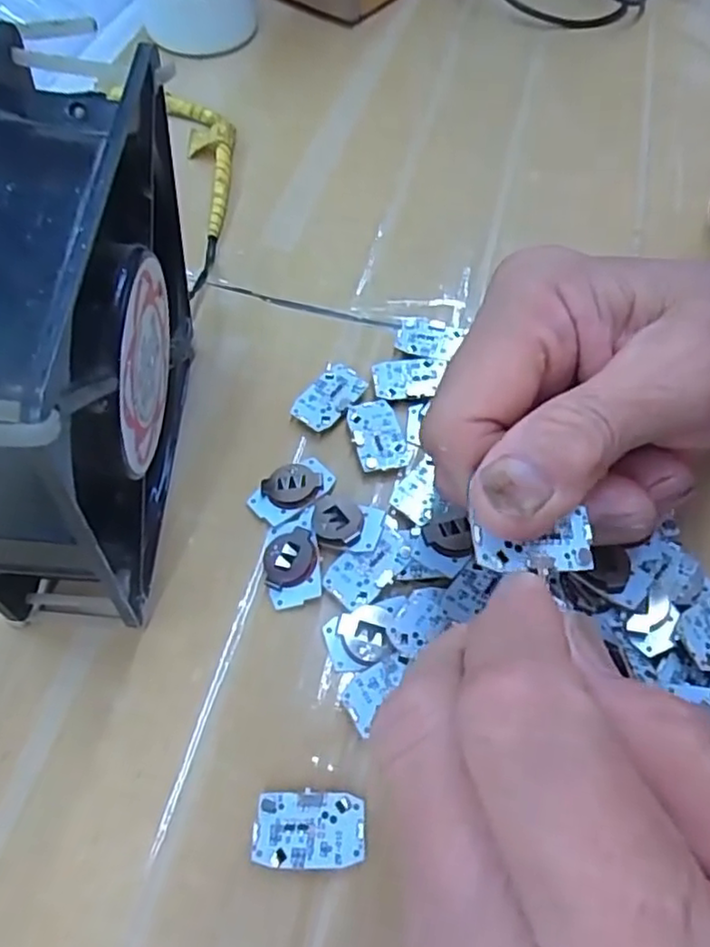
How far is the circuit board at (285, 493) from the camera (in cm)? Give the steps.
Endpoints: (256, 516), (324, 465)
Actual size ≈ 3.0 cm
Size in pixels = √((324 - 256)² + (516 - 465)²) = 85 px
Focal length ≈ 650 px
Depth = focal length · actual size / size in pixels = 650 · 3.0 / 85 = 22.9 cm
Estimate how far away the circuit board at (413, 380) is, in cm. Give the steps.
Endpoints: (371, 376), (445, 369)
Actual size ≈ 2.9 cm
Size in pixels = √((445 - 371)² + (376 - 369)²) = 74 px
Depth = focal length · actual size / size in pixels = 650 · 2.9 / 74 = 25.5 cm
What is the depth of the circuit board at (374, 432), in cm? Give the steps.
Endpoints: (365, 402), (389, 471)
Actual size ≈ 2.7 cm
Size in pixels = √((389 - 365)² + (471 - 402)²) = 73 px
Depth = focal length · actual size / size in pixels = 650 · 2.7 / 73 = 24.0 cm
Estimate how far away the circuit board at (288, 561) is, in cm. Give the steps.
Endpoints: (298, 516), (298, 607)
Actual size ≈ 3.0 cm
Size in pixels = 607 - 516 = 91 px
Depth = focal length · actual size / size in pixels = 650 · 3.0 / 91 = 21.4 cm
